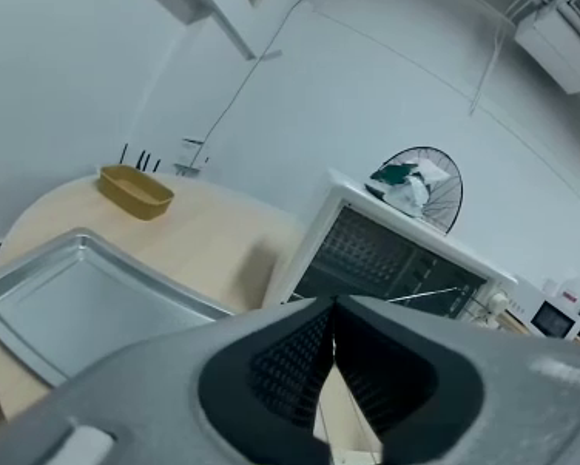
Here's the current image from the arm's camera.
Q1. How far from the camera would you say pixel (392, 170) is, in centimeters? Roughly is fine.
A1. 44

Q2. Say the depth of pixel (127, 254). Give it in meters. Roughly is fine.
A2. 0.35

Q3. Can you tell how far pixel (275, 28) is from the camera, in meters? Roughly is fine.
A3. 1.42

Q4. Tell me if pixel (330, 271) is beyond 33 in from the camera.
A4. nope

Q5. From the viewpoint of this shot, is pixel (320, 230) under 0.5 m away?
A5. yep

